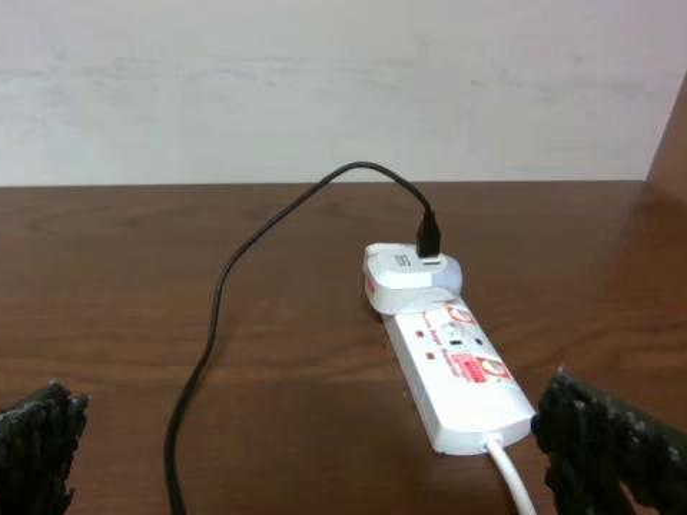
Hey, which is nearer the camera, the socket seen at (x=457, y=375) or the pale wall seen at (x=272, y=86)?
The socket.
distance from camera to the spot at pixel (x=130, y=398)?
11.5 in.
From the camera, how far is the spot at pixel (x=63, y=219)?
19.2 in.
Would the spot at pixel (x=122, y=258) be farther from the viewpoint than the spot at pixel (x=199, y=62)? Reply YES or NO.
NO.
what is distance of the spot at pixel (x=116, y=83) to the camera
20.3 in.
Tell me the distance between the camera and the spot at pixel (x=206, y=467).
10.2 in.
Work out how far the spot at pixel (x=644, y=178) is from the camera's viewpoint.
28.2 in.
